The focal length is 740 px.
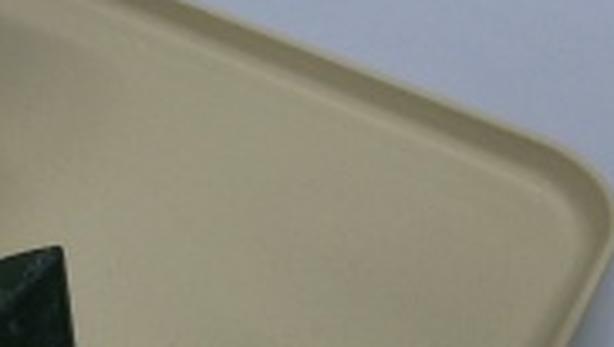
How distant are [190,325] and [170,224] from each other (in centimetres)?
3.7

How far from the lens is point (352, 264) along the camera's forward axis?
0.654 ft

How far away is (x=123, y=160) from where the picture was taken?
23.0cm

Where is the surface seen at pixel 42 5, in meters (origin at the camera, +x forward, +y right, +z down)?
(0.302, -0.105, -0.067)

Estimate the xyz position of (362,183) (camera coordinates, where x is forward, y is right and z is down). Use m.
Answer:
(0.224, 0.017, 0.003)

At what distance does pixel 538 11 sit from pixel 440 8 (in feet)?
0.137

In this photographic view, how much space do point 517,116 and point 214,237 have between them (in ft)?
0.388

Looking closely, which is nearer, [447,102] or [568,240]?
[568,240]

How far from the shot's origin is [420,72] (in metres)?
0.276

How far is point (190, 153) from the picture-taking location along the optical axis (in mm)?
234

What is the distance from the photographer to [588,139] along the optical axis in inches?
9.74

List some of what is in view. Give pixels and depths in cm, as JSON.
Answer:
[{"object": "beige serving tray", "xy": [561, 190], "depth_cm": 21.9}]

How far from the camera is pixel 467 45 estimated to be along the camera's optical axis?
0.293m

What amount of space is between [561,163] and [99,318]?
140mm

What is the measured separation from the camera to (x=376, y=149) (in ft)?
0.777

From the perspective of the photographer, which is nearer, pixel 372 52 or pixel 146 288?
pixel 146 288

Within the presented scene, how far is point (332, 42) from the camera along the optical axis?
291 millimetres
